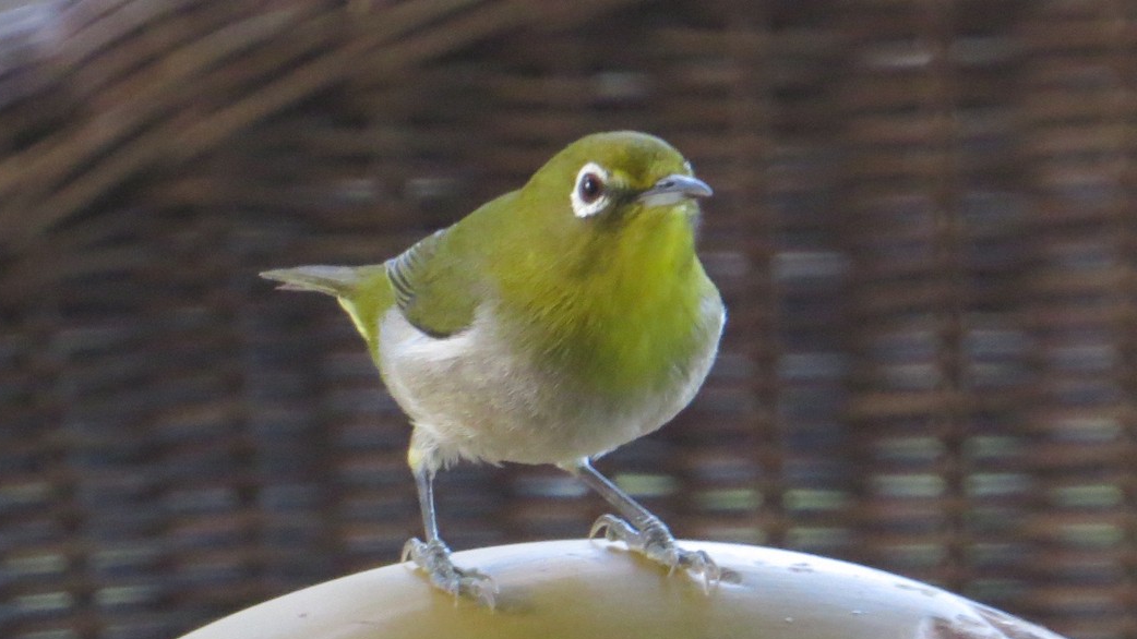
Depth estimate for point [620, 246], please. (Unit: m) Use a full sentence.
In camera coordinates, point [620, 246] has a depth of 0.299m.
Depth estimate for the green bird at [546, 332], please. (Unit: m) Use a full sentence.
In camera coordinates, the green bird at [546, 332] has a depth of 0.303m.
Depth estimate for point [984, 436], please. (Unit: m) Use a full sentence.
In camera coordinates, point [984, 436] has a depth of 0.394m.
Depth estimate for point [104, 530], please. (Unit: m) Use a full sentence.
In camera coordinates, point [104, 530] has a depth of 0.393m.
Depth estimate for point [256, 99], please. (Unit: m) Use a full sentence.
In camera coordinates, point [256, 99] has a depth of 0.353m.
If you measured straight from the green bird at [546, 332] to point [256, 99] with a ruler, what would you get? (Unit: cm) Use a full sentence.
The green bird at [546, 332] and point [256, 99] are 7.9cm apart.
